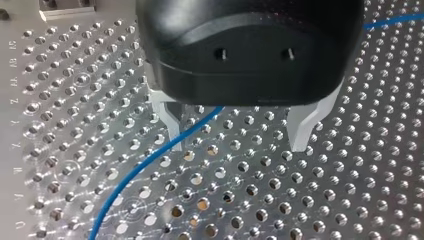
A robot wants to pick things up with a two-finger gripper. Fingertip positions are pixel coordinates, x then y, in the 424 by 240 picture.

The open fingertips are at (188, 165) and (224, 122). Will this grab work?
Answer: No

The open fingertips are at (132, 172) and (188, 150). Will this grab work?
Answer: Yes

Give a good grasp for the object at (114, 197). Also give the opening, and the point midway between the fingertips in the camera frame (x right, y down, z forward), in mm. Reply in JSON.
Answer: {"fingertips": [[124, 166], [193, 154]], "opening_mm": 53, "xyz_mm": [-42, 23, 231]}

